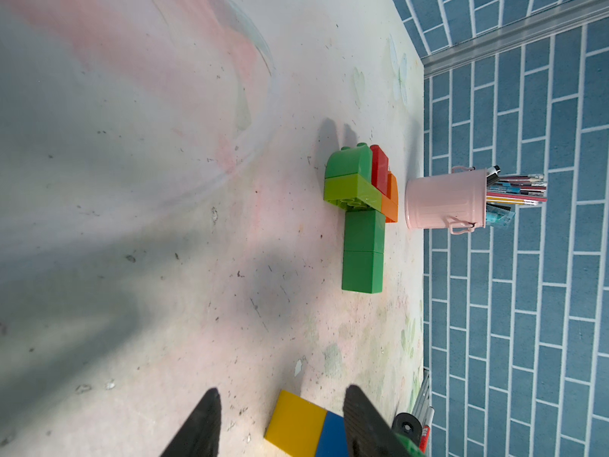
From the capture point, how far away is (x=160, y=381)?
111 mm

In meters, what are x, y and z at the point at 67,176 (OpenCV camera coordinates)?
(-0.086, -0.018, 0.086)

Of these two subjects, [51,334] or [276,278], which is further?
[276,278]

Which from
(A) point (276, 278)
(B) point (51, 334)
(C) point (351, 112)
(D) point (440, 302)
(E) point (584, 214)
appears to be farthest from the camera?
(D) point (440, 302)

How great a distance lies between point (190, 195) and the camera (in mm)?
127

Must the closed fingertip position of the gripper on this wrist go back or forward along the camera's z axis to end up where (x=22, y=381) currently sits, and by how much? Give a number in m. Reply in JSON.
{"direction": "back", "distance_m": 0.018}

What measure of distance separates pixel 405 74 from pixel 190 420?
1.870 feet

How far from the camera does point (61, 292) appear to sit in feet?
0.272

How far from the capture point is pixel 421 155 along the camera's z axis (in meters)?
0.626

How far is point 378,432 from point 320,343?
17.3 centimetres

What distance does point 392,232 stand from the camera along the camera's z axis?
427mm

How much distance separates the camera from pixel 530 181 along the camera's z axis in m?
0.453

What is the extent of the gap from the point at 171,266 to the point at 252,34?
0.144 m

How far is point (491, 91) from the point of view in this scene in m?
0.631

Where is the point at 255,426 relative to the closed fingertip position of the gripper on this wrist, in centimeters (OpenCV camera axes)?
(-2.5, 6.7, 7.0)

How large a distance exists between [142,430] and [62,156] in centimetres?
11.1

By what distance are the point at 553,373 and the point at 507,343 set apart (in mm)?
90

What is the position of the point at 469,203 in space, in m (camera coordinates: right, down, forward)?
(0.263, -0.035, 0.440)

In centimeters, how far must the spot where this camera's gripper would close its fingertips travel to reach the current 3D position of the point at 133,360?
6.7

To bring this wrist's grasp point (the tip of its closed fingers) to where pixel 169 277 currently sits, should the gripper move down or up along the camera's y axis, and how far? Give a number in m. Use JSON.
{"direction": "up", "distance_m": 0.034}

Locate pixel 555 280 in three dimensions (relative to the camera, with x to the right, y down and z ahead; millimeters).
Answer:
(528, 104, 584)

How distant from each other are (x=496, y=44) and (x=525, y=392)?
0.730 meters

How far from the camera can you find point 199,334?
129mm

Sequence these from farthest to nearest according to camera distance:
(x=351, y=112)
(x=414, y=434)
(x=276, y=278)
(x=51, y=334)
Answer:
1. (x=414, y=434)
2. (x=351, y=112)
3. (x=276, y=278)
4. (x=51, y=334)

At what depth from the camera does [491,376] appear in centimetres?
65.0

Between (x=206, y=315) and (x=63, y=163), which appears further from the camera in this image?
(x=206, y=315)

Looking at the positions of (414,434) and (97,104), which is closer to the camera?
(97,104)
